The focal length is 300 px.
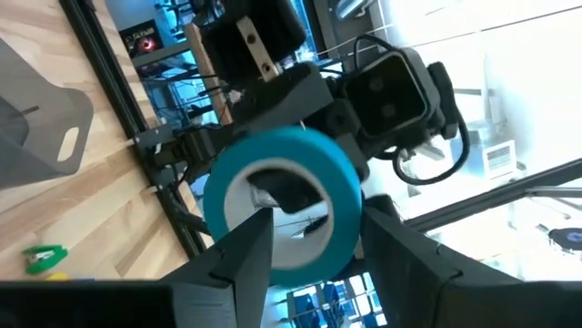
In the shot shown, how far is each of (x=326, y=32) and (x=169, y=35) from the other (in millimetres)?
2881

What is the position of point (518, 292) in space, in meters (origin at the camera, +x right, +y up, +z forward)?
(0.032, -0.018, 0.042)

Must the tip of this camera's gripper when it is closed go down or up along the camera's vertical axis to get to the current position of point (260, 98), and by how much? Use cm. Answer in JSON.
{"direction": "up", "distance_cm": 6.0}

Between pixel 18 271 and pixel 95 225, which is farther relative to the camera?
pixel 95 225

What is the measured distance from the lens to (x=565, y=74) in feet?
7.948

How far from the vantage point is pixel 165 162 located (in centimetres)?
62.8

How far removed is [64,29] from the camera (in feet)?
1.696

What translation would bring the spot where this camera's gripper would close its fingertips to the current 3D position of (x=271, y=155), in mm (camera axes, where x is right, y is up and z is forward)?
(-18, 23, 0)

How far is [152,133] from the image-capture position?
2.169 ft

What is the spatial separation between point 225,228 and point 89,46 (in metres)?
0.624

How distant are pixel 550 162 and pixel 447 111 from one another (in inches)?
128.48

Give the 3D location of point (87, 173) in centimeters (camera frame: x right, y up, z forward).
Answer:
(-32.1, -1.0, 45.6)

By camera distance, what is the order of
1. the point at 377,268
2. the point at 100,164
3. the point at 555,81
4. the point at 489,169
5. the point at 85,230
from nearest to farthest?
1. the point at 377,268
2. the point at 85,230
3. the point at 100,164
4. the point at 555,81
5. the point at 489,169

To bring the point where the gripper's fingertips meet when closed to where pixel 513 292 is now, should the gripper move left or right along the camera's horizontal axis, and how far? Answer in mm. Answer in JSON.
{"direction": "right", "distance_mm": 22}

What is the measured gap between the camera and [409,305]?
0.072 meters

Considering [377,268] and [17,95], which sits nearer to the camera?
[377,268]

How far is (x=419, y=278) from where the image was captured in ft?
0.220

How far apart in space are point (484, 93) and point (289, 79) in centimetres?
364.3

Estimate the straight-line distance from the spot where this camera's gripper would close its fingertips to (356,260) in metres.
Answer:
0.093

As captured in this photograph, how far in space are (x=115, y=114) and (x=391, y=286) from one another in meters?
0.650

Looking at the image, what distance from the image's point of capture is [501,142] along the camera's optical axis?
9.986ft

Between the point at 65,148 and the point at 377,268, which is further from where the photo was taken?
the point at 65,148

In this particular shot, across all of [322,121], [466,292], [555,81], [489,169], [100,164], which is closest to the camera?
[466,292]

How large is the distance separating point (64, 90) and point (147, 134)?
27.5cm

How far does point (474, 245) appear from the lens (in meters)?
3.336

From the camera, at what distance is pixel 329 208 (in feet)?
0.362

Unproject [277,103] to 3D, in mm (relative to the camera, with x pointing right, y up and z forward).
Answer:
(-8, 32, 148)
